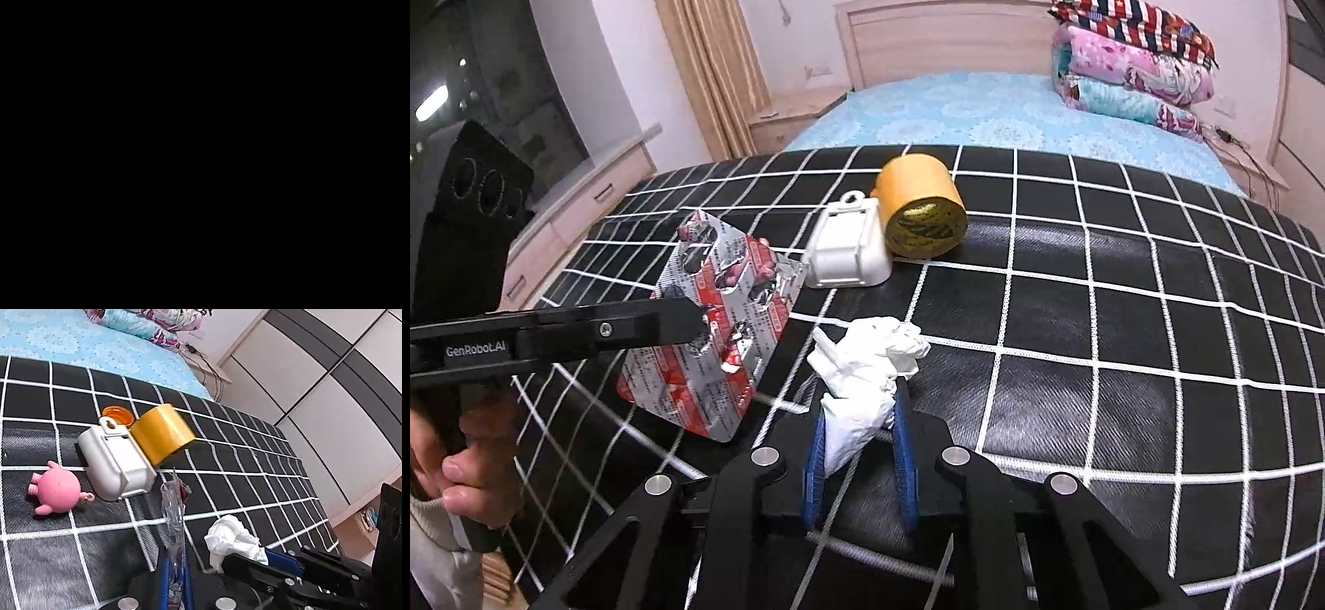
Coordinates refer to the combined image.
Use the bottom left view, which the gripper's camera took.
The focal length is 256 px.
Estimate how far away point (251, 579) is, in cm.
16.0
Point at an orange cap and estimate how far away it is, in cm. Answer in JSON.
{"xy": [118, 414], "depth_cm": 23.3}
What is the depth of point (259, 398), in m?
1.946
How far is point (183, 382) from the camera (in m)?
1.200
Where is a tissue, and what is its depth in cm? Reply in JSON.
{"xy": [230, 536], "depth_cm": 16.8}
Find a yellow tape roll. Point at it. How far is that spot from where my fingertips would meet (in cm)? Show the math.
Where the fingertips would meet: at (174, 558), depth ≈ 13.1 cm
Yellow tape roll: at (162, 434), depth ≈ 21.0 cm
Forward = object depth - fingertip depth = 21.0 - 13.1 = 7.9 cm
Right of the fingertips ≈ -1.0 cm
Down from the fingertips ≈ -8.3 cm
Distance = √(forward² + right² + down²) = √(7.9² + (-1.0)² + (-8.3)²) = 11.5 cm
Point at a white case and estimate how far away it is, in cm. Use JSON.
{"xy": [118, 465], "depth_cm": 18.5}
